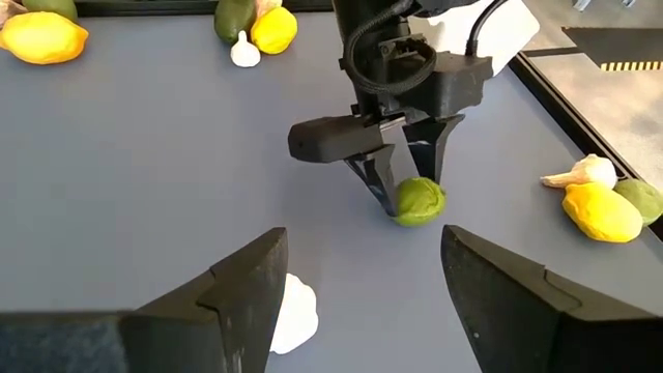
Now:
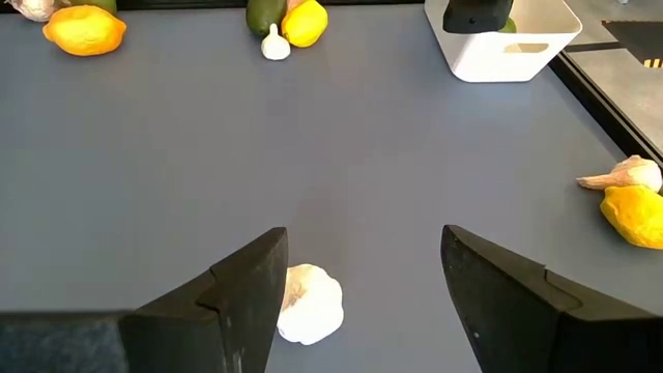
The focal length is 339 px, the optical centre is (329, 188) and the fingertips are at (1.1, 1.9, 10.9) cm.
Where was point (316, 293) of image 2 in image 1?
[292, 300]
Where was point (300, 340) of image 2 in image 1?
[276, 349]
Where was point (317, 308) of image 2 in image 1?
[293, 314]
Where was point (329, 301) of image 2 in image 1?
[304, 307]
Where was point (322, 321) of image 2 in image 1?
[298, 328]
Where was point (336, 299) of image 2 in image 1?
[310, 306]
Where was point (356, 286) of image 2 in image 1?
[332, 292]
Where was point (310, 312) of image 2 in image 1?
[285, 320]
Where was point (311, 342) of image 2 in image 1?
[286, 351]
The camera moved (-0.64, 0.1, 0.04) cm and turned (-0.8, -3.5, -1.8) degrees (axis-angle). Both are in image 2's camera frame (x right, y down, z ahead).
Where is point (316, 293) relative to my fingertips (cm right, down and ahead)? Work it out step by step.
Match in image 1: (292, 300)
Lens distortion: small
Corrected for the turn = (292, 300) rotated by (0.8, 3.5, 1.8) degrees = (310, 293)
Shift in x = 310 − 316 = -6 px, too small to triangulate
Depth by eye ≈ 24.6 cm
Right of the camera = (x − centre x) × depth ÷ focal length = (316 − 329) × 24.6 ÷ 339 = -0.9 cm
Down from the camera = (y − centre y) × depth ÷ focal length = (293 − 188) × 24.6 ÷ 339 = 7.6 cm
From the fingertips = (right, down, depth) − fingertips = (-0.9, 7.6, 24.6) − (1.1, 1.9, 10.9) = (-2.0, 5.7, 13.7) cm
Would closing now pinch that exact spot? no
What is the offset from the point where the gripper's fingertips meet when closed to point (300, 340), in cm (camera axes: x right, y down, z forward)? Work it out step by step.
Match in image 1: (276, 349)
Lens distortion: small
Corrected for the turn = (276, 349) rotated by (0.8, 3.5, 1.8) degrees = (292, 341)
Shift in x = 292 − 300 = -8 px, too small to triangulate
Depth by eye ≈ 24.9 cm
Right of the camera = (x − centre x) × depth ÷ focal length = (300 − 329) × 24.9 ÷ 339 = -2.1 cm
Down from the camera = (y − centre y) × depth ÷ focal length = (340 − 188) × 24.9 ÷ 339 = 11.2 cm
From the fingertips = (right, down, depth) − fingertips = (-2.1, 11.2, 24.9) − (1.1, 1.9, 10.9) = (-3.2, 9.3, 14.0) cm
Would closing now pinch that exact spot? no
